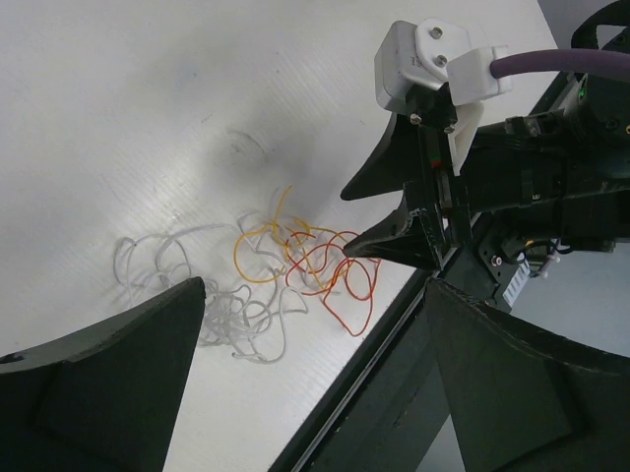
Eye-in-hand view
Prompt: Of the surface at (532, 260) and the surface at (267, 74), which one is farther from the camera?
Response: The surface at (532, 260).

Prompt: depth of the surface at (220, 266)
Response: Approx. 33 centimetres.

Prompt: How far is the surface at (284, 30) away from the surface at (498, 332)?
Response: Approx. 35 centimetres.

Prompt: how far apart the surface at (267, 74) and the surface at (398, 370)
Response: Approx. 34 centimetres.

